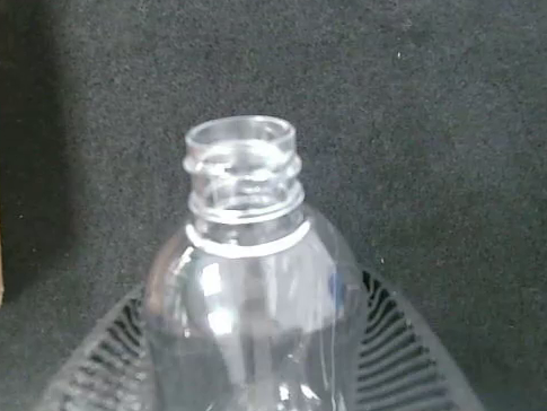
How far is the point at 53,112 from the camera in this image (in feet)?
0.65

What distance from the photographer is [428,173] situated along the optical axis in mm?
176

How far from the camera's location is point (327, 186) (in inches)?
6.99

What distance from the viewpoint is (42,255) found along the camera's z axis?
0.18 metres

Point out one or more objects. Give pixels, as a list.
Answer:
- clear bottle (244, 287)

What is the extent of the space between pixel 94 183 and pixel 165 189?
0.03 m

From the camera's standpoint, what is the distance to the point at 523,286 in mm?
163

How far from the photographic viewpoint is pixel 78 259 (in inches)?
7.06

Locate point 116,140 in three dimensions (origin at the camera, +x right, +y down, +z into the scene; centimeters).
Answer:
(-5.7, -2.4, 19.0)

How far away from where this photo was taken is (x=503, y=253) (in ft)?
0.55

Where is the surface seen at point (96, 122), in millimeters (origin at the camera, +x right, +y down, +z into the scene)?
(-66, -31, 193)

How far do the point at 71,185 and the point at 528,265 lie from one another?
159mm

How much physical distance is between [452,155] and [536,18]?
0.06 metres

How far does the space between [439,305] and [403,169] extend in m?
0.05

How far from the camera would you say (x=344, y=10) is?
19.6 cm
